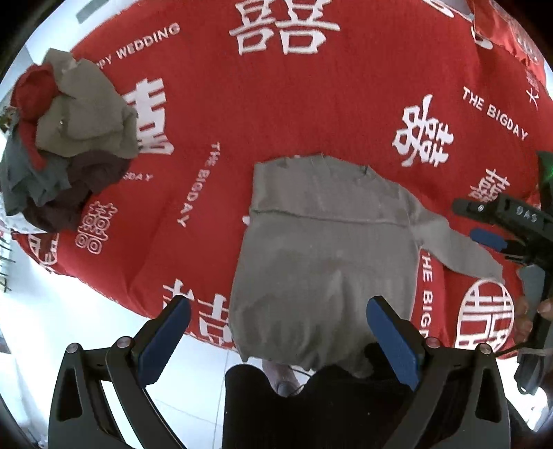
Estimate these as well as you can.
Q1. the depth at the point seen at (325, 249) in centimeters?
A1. 47.0 cm.

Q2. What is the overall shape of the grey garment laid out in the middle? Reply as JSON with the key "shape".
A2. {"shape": "T-shaped, with one sleeve stretched out to the right"}

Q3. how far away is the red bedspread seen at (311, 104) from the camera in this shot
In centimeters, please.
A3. 44.6 cm.

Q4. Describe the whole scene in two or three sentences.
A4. A grey long-sleeved garment is spread out on a large red cloth printed with white lettering and drawings. A heap of dark, grey and red clothes sits at the left, and black gripper parts show along the bottom. Another black device is held in a hand at the right edge.

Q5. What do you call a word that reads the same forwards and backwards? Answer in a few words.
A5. A palindrome

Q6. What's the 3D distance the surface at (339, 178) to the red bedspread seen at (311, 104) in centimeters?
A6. 21.5 cm.

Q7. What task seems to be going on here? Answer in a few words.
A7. Folding clothes

